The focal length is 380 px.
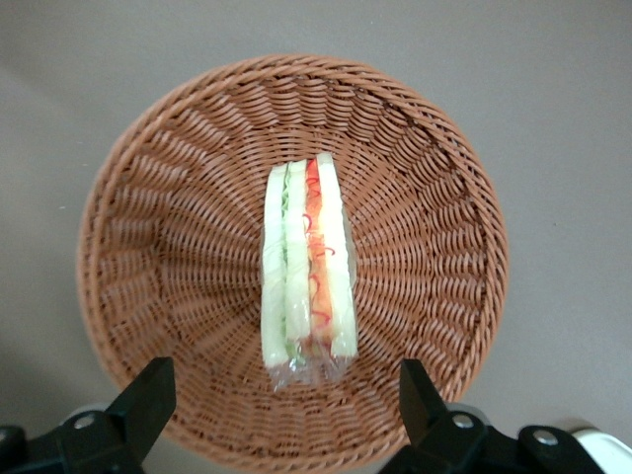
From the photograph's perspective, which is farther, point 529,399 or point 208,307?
point 529,399

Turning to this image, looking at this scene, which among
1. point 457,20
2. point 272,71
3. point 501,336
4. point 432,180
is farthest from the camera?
point 501,336

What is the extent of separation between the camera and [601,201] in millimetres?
326

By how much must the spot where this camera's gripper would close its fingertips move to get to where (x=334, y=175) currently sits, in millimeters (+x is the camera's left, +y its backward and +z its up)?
(-23, -94, 97)

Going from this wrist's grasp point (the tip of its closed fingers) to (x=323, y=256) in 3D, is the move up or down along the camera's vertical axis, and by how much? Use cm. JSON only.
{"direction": "up", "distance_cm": 4.4}

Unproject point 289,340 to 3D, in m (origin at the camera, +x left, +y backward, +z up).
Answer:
(0.015, -0.193, -0.049)

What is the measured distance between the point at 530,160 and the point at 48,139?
1.266 feet

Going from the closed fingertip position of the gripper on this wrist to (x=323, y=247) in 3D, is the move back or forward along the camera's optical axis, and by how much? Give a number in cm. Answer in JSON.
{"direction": "forward", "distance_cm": 6.1}

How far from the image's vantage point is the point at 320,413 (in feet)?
0.992

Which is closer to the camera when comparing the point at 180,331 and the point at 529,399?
the point at 180,331

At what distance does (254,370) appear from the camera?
307mm

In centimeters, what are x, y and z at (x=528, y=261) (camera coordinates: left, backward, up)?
(-18.0, -32.7, -1.6)

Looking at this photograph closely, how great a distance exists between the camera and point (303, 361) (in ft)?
0.626

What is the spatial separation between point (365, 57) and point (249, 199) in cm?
14.5

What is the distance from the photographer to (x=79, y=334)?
0.309 m

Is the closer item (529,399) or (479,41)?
(479,41)

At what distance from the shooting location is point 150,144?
0.821 feet

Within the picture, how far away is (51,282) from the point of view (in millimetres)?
304

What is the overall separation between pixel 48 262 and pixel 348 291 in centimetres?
24.7

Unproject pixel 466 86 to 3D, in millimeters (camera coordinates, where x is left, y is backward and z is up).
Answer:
(-120, -308, 126)

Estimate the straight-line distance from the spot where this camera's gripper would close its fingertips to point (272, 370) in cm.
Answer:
3.1

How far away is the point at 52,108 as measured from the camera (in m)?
0.290

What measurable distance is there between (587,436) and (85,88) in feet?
1.688

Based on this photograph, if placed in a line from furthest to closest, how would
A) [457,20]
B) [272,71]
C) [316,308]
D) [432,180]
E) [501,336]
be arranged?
1. [501,336]
2. [457,20]
3. [432,180]
4. [272,71]
5. [316,308]

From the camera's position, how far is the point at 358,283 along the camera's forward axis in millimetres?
303

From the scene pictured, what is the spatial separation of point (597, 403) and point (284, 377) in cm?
31.8

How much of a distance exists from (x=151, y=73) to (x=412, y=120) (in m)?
0.200
